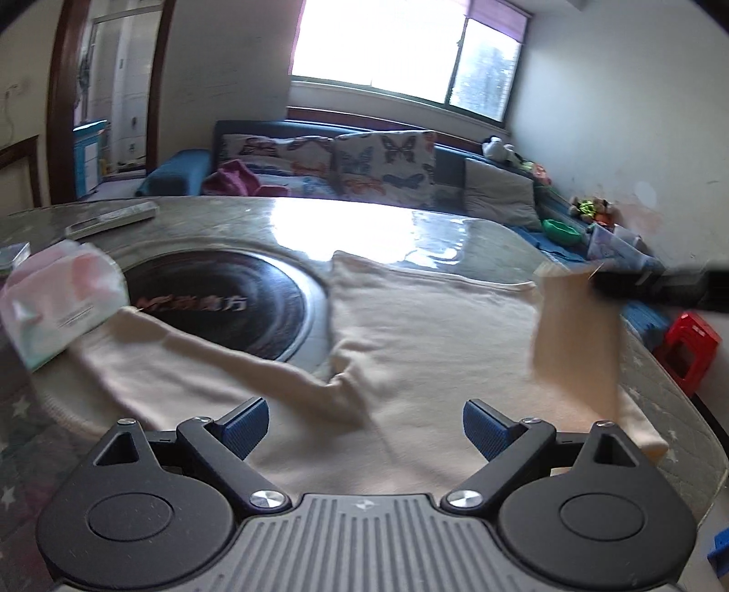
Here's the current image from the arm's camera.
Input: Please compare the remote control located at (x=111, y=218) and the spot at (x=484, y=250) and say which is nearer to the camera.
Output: the remote control located at (x=111, y=218)
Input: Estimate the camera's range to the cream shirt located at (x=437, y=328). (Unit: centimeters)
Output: 32.8 centimeters
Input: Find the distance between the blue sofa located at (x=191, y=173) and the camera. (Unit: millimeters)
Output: 1134 millimeters
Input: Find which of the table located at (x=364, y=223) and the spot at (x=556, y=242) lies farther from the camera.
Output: the spot at (x=556, y=242)
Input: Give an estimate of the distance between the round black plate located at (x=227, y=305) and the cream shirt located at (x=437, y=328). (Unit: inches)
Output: 8.1 inches
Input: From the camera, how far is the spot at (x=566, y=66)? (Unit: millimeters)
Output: 1859 millimeters
